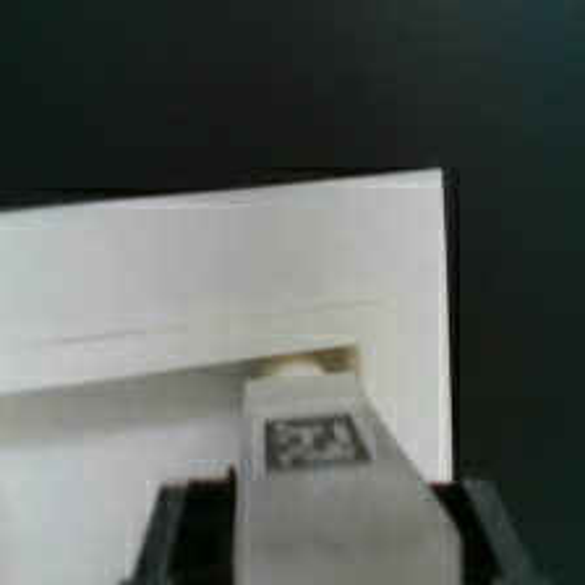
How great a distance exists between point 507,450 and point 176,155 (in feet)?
0.442

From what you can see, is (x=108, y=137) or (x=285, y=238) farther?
(x=108, y=137)

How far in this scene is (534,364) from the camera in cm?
15.5

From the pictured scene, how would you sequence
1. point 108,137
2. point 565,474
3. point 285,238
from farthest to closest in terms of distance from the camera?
point 565,474 → point 108,137 → point 285,238

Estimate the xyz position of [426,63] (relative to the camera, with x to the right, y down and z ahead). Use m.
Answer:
(0.046, -0.045, 0.148)

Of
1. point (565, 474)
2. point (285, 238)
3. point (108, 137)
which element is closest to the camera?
point (285, 238)

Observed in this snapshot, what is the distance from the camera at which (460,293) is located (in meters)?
0.151

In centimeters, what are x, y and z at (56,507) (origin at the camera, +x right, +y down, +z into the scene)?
(-7.9, 4.1, 13.6)

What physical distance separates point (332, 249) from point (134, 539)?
0.286 feet

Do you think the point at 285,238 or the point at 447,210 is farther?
the point at 447,210

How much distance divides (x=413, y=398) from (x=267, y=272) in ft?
0.157

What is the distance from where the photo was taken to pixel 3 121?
132 mm

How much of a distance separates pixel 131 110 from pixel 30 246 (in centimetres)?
4.2

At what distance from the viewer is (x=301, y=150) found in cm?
14.4

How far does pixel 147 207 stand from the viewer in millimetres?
112

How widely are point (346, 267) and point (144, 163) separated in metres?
0.071

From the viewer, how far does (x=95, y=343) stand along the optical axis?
0.111 meters

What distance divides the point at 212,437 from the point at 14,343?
59mm

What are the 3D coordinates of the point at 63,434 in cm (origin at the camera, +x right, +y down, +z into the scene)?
(-7.6, 2.7, 13.6)

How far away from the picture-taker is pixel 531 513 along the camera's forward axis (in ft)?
0.517

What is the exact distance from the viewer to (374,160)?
0.480 ft

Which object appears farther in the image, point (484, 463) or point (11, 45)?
point (484, 463)

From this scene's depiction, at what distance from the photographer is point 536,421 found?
0.513 ft
